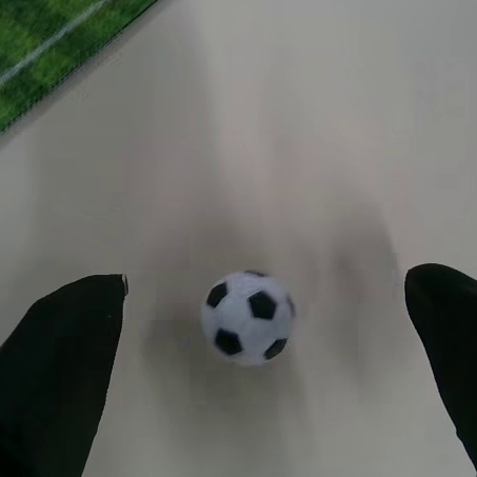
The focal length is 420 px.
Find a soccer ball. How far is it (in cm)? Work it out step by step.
Pixel: (246, 318)
Opposite edges: (201, 318), (295, 318)
Span in pixels = 295 - 201 = 94 px
Real span ≈ 2.3 cm
Depth = focal length × real span / span in pixels = 420 × 2.3 / 94 = 10.3 cm
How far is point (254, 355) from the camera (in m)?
0.096
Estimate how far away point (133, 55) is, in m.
0.134
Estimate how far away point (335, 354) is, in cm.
11.2
